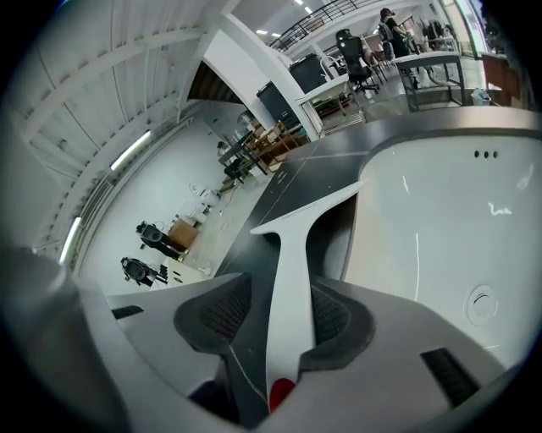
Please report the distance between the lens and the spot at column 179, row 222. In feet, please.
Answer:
The depth is 9.6 feet.
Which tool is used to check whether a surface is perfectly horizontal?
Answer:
A spirit level
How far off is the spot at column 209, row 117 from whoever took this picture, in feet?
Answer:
It's roughly 12.8 feet from the lens.
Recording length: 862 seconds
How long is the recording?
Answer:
862 seconds
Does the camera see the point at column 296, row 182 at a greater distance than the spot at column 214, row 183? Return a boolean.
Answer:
False
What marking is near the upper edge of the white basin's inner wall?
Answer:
A row of three dark holes
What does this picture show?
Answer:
A gripper holds a white T-shaped tool resembling a squeegee beside a white sink basin.
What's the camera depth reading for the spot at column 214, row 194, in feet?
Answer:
The spot at column 214, row 194 sits about 12.5 feet away.
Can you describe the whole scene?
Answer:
In a wide, tilted view, a gripper holds a white T-shaped tool over a dark countertop next to a white basin. Behind it is a large, bright indoor workspace with desks, chairs, equipment and a seated person. Long lights run along the pale ceiling.
